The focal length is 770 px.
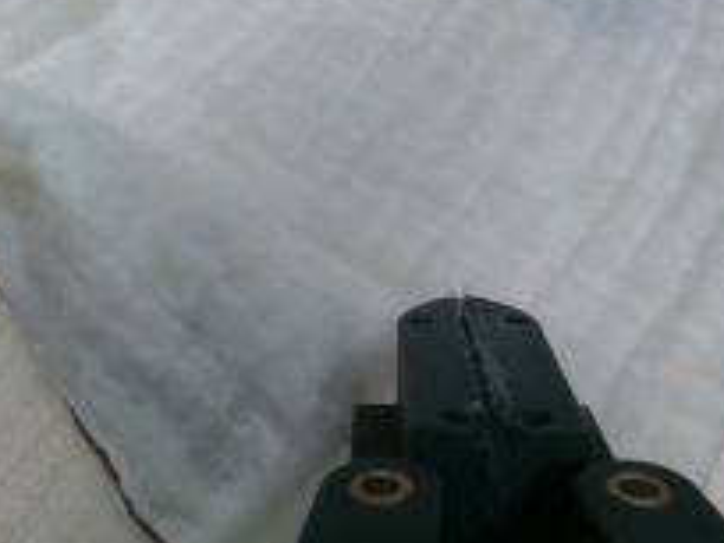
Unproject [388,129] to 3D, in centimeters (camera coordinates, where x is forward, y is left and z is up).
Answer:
(13.3, -0.5, 2.4)

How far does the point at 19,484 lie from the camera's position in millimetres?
108

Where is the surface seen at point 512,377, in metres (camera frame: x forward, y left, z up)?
(0.083, -0.017, -0.012)

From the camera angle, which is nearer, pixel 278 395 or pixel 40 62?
pixel 278 395

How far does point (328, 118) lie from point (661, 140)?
58 millimetres

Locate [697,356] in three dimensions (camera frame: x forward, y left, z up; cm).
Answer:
(11.6, -5.2, -1.3)

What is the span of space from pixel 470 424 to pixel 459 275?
0.048 meters

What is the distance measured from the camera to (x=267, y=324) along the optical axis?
0.096m

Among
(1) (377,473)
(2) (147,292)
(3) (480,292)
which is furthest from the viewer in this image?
(3) (480,292)

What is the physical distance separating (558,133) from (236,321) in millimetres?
69

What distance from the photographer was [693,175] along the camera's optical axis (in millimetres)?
129

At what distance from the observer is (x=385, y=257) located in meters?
0.123

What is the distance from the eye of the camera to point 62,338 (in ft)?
0.319

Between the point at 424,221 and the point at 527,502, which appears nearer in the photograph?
the point at 527,502

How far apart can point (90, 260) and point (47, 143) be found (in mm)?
17

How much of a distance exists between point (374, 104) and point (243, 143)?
0.023 meters

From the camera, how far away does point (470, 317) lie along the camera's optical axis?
93 millimetres

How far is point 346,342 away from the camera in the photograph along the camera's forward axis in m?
0.097

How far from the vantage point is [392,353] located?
3.81 inches

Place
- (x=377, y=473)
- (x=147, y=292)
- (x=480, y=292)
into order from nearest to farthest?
1. (x=377, y=473)
2. (x=147, y=292)
3. (x=480, y=292)

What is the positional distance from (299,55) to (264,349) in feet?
0.214

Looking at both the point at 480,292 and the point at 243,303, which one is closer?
the point at 243,303

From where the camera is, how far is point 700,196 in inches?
5.03
